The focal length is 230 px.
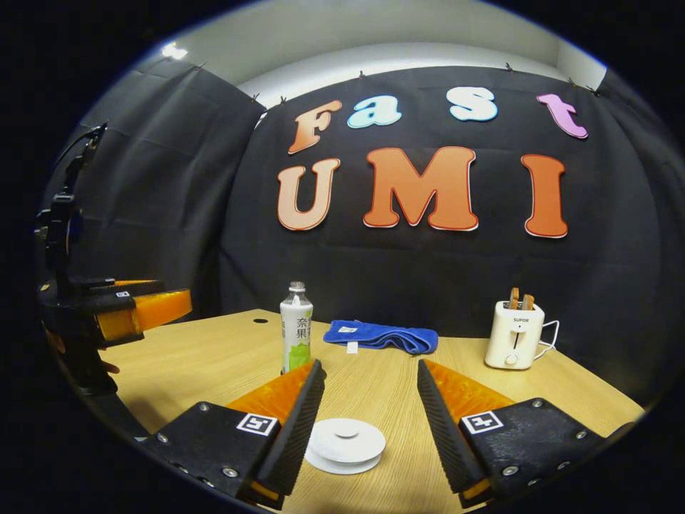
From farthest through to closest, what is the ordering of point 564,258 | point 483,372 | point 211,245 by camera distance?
point 211,245, point 564,258, point 483,372

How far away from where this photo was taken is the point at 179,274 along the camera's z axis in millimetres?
826

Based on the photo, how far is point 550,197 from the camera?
1.449ft

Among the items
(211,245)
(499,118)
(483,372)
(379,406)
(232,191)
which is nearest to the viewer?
(379,406)

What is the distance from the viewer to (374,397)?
33.8cm

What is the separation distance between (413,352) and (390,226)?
44.1cm

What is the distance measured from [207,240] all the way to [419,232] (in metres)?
0.915

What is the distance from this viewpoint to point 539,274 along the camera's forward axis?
47.9 cm

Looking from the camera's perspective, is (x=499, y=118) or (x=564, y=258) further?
(x=499, y=118)

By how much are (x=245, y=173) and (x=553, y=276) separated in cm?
143.5

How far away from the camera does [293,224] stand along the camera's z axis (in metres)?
0.863

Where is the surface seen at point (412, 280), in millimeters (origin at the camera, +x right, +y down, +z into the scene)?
(218, 83, 687)

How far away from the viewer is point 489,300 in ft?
1.871

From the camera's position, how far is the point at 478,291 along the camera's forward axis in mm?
586

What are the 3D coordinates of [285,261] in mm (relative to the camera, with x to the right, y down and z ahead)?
(-227, 20, 888)

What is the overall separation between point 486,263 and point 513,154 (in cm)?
42.5

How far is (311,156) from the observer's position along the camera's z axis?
88.7cm

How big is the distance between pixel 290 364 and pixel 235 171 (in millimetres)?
1151

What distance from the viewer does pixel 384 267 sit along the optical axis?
727 mm

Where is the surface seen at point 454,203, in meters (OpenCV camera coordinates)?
(0.335, -0.186, 0.608)

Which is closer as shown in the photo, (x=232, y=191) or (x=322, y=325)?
(x=322, y=325)

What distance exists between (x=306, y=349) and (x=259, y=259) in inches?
25.60
